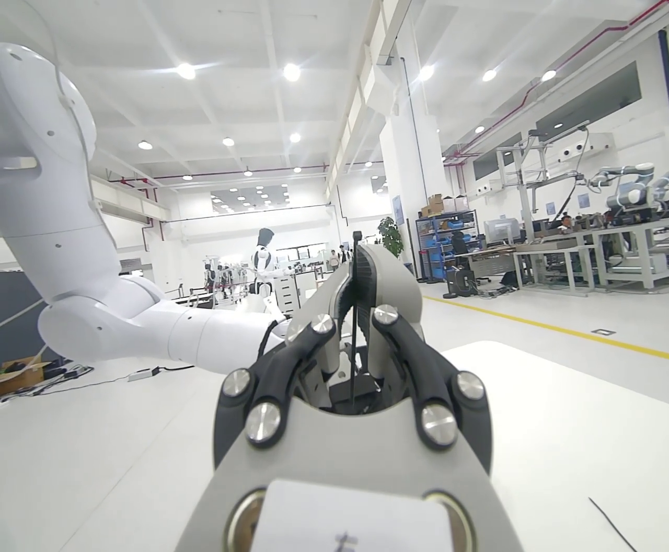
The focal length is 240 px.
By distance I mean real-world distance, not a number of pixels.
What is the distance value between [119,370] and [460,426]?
4612 mm

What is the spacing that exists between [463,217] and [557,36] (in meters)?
3.854

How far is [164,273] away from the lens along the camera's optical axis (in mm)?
6648

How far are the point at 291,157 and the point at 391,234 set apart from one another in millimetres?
3868

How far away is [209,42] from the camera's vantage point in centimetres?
370.1

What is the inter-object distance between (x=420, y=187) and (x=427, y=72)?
235.4 cm

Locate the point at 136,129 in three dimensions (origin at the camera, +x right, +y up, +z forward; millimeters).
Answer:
(-4582, 2702, 4898)

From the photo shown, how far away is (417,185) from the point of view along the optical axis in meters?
4.562

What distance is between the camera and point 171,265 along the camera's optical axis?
6.682 metres

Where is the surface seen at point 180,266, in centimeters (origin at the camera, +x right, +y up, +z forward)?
(-502.6, -24.2, 668.5)

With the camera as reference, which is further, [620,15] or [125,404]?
[620,15]

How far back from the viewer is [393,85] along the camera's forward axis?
4073mm

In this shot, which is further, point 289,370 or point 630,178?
point 630,178

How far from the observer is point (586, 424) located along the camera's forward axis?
397 millimetres

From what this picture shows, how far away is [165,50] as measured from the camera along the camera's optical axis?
11.916ft

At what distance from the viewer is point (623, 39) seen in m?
4.253

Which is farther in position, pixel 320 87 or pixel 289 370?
pixel 320 87
